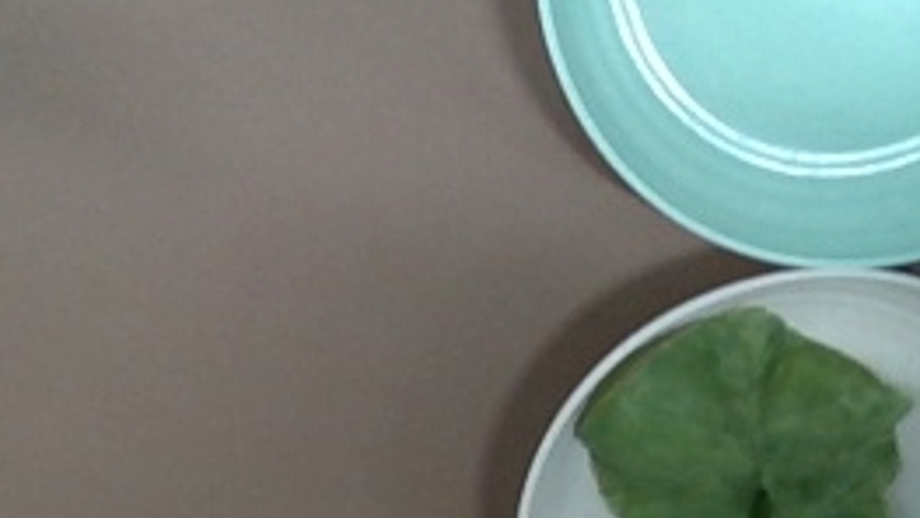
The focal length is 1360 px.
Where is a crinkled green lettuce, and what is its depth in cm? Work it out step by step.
Pixel: (743, 442)
Opposite edges: (607, 502), (894, 440)
Span in pixels = sqrt((894 - 607)^2 + (502 - 440)^2) = 294 px
True span ≈ 9.9 cm
Depth = focal length * true span / span in pixels = 1360 * 9.9 / 294 = 45.8 cm
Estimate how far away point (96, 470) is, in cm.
45.4
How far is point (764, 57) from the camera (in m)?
0.410
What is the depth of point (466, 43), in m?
0.408
